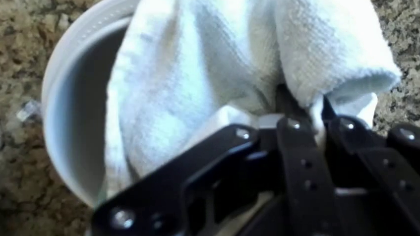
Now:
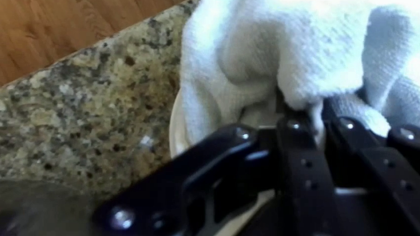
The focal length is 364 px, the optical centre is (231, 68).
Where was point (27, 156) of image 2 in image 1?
out of view
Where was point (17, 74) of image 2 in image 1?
out of view
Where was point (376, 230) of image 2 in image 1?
on the gripper
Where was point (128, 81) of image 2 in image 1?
out of view
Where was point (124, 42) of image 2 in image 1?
out of view
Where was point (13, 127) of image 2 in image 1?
out of view
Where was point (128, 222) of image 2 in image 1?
on the gripper
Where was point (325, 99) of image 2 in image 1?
moved
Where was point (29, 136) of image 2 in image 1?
out of view
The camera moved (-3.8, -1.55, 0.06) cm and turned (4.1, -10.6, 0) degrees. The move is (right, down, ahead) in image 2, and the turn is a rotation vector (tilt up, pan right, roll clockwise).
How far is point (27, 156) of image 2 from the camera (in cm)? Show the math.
Same point in image 1: out of view, so can't triangulate
Depth ≈ 30.5 cm
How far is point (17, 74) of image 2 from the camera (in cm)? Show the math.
Same point in image 1: out of view, so can't triangulate
Depth ≈ 129.1 cm
